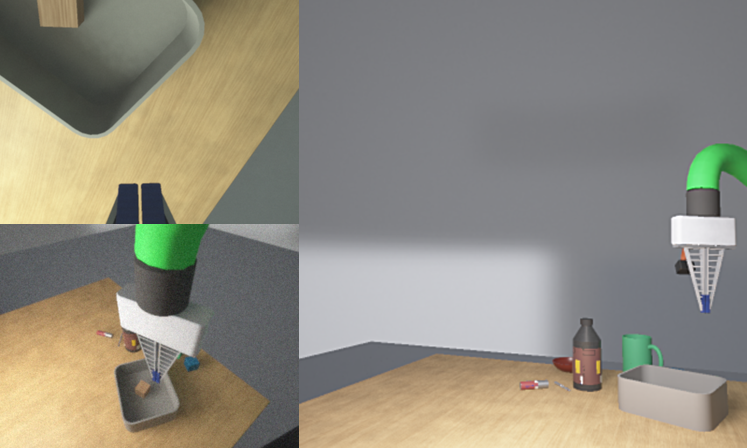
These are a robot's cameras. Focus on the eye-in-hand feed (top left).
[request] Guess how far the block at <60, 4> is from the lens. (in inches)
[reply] 8.5in
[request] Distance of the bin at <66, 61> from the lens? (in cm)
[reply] 27.0cm
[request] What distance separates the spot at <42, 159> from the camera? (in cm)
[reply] 33.2cm
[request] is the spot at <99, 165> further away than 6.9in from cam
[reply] yes
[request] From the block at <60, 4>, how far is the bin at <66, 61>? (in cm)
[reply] 6.6cm
